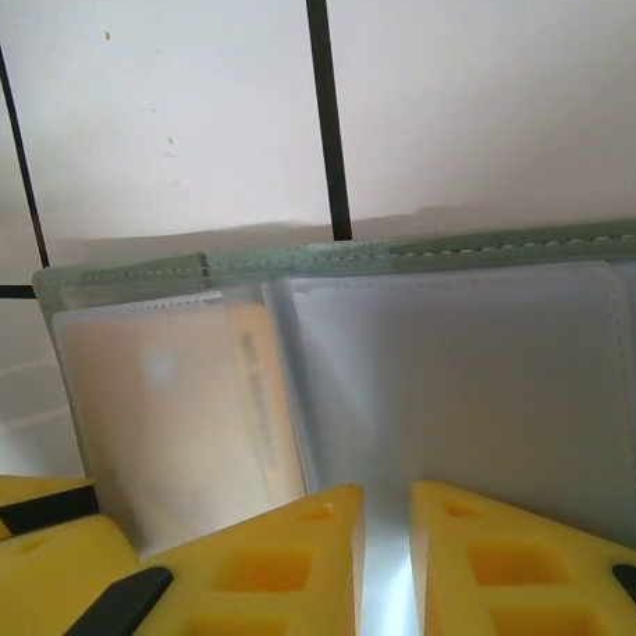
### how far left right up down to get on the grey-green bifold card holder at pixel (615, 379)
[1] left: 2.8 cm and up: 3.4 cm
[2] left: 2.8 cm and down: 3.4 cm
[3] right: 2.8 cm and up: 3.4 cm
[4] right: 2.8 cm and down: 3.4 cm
3

